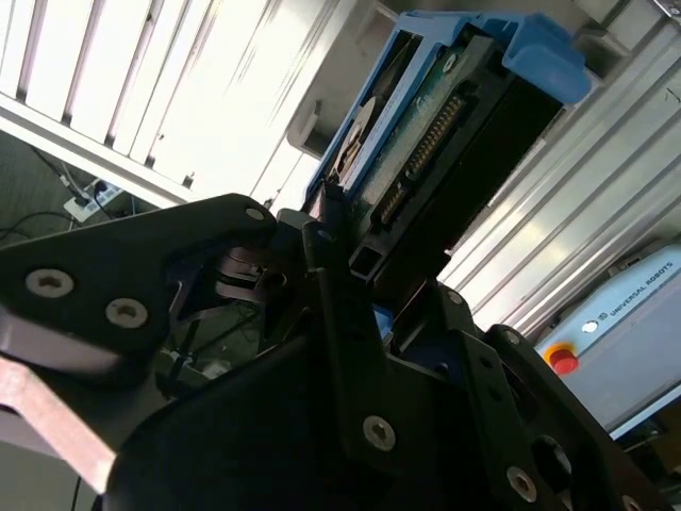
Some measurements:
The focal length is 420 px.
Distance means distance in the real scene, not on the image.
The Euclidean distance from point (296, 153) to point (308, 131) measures 0.06 m.
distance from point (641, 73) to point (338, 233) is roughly 0.39 m
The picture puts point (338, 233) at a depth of 0.13 m.
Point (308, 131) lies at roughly 0.35 m from the camera.
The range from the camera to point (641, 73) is 0.37 m.
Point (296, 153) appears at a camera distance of 0.41 m.
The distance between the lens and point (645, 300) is 0.46 m.
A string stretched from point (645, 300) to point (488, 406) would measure 0.50 m.
